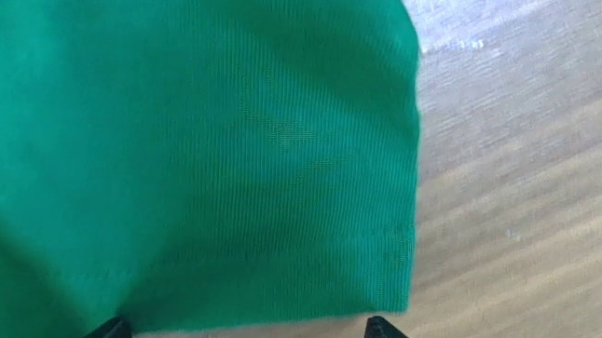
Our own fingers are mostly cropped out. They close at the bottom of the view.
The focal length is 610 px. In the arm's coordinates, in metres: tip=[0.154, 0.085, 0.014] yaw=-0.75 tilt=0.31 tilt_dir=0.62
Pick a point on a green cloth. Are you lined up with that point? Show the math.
Green cloth: at (40, 123)
Spot straight below the gripper: (246, 317)
Error right in the picture: about -0.041 m
Error up in the picture: about 0.054 m
Picture right, in the arm's axes = (cos(yaw), sin(yaw)) = (cos(-0.75), sin(-0.75)) = (0.732, -0.682)
Picture up, in the arm's axes = (-sin(yaw), cos(yaw)) = (0.682, 0.732)
Move = error right * picture right + error up * picture up = -0.041 * (0.732, -0.682) + 0.054 * (0.682, 0.732) = (0.007, 0.067) m
Target = tip + move = (0.154, 0.085) + (0.007, 0.067) = (0.161, 0.152) m
Distance to move = sqrt(0.007^2 + 0.067^2) = 0.067 m
Lined up (within 0.02 m)? 0.067 >= 0.02, so no
